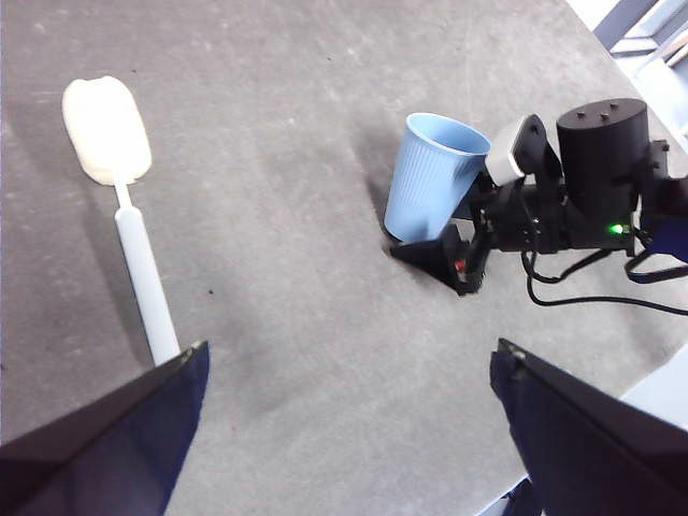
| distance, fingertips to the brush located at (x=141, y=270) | 29 cm |
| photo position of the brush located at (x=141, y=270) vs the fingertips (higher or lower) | higher |
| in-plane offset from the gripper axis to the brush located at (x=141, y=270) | 16 cm to the left, 7 cm down |
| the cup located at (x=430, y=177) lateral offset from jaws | 7 cm to the right |
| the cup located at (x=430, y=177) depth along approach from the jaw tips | 32 cm |
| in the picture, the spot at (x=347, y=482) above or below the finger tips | below |
